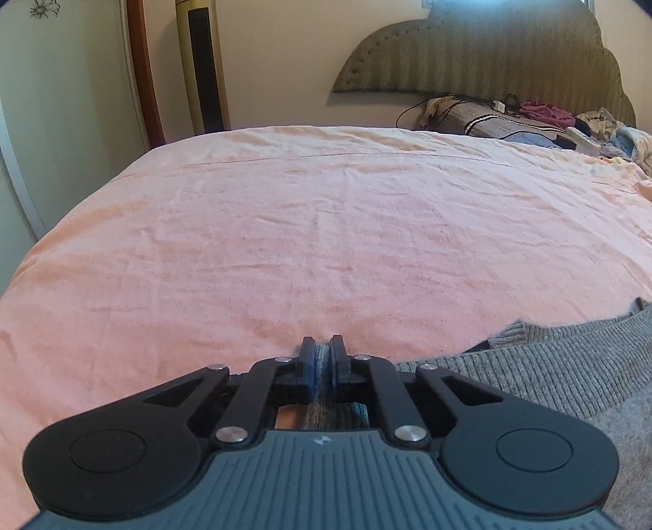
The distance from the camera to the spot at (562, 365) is 4.9 inches.
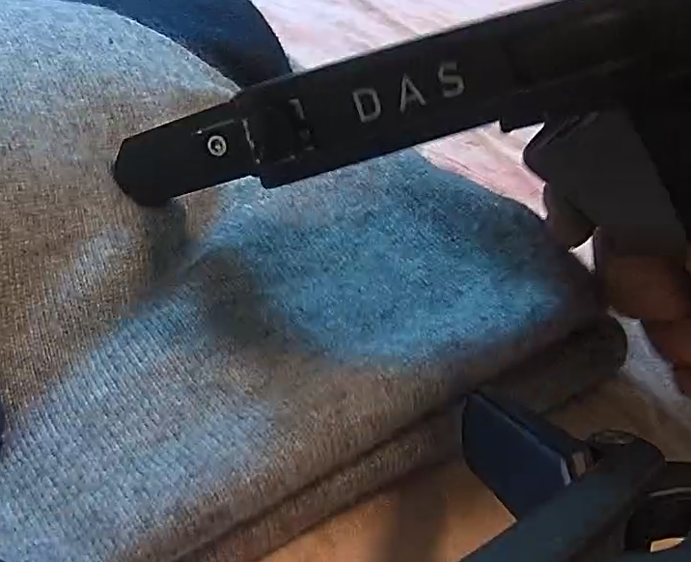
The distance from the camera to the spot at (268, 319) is 6.0 inches.
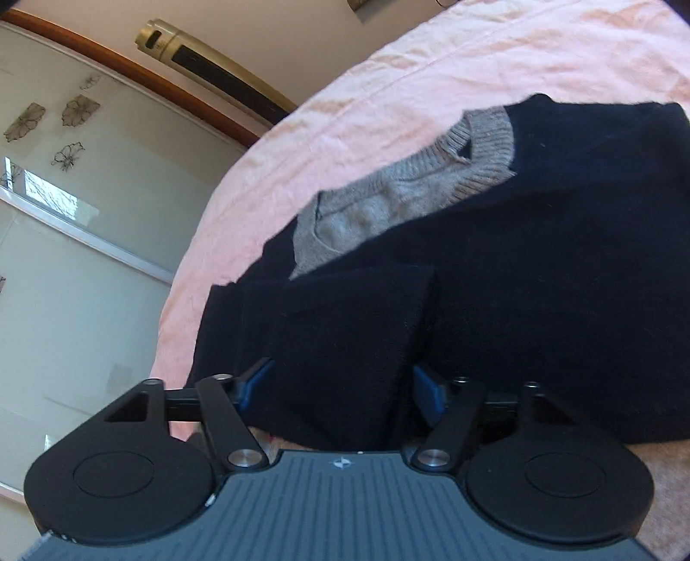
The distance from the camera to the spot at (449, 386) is 3.7 inches.
